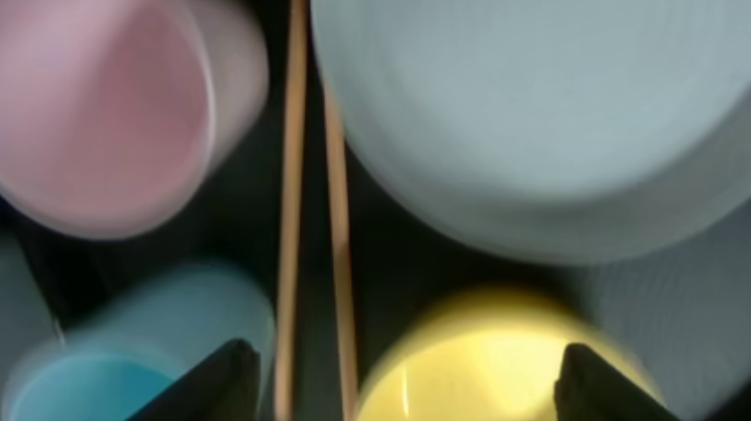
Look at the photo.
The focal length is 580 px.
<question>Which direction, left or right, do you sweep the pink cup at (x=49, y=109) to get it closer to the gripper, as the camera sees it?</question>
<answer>right</answer>
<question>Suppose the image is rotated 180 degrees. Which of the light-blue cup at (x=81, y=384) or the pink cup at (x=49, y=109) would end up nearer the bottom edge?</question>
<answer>the pink cup</answer>
